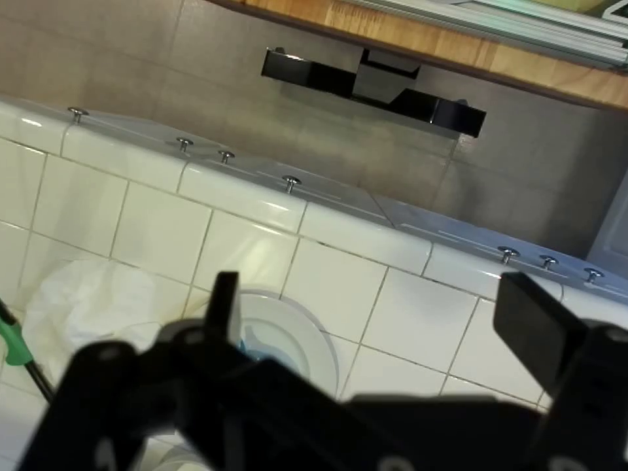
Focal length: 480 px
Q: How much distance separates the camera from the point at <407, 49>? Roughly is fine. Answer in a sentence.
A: From where the picture was taken, the point at <407, 49> is about 59cm away.
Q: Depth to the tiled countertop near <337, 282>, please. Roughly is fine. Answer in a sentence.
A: The range from the camera to the tiled countertop near <337, 282> is 58cm.
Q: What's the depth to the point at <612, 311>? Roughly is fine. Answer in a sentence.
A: Judging by eye, the point at <612, 311> is 57cm from the camera.
